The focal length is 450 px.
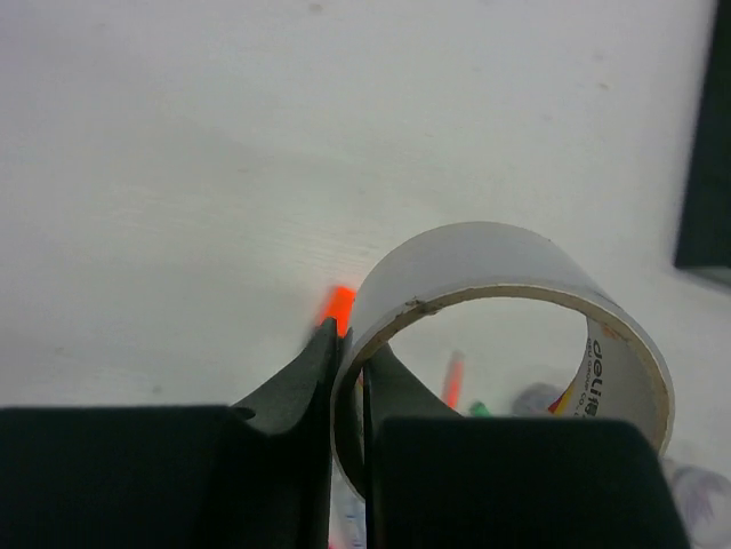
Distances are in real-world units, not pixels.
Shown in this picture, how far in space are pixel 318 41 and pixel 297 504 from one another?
1.052 ft

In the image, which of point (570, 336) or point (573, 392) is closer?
point (573, 392)

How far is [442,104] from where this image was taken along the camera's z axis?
0.343 m

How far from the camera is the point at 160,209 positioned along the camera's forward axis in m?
0.282

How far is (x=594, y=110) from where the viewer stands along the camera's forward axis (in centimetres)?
38.6

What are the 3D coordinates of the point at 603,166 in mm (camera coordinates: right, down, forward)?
(202, -98, 387)

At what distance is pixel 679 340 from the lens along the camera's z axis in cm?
40.5

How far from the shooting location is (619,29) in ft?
1.306

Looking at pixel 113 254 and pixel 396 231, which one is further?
pixel 396 231

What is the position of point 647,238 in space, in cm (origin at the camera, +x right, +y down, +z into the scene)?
(24.8, -3.6, 39.8)

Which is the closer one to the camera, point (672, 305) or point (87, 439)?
point (87, 439)

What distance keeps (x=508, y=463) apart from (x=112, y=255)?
0.297 meters

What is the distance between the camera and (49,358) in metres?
0.261

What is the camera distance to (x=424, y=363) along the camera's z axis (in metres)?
0.331

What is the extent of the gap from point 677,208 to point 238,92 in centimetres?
39.6

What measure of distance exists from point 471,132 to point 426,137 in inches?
1.54

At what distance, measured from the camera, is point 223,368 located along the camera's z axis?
29.0 cm

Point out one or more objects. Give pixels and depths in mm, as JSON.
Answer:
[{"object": "tape roll", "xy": [491, 257], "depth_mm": 106}]
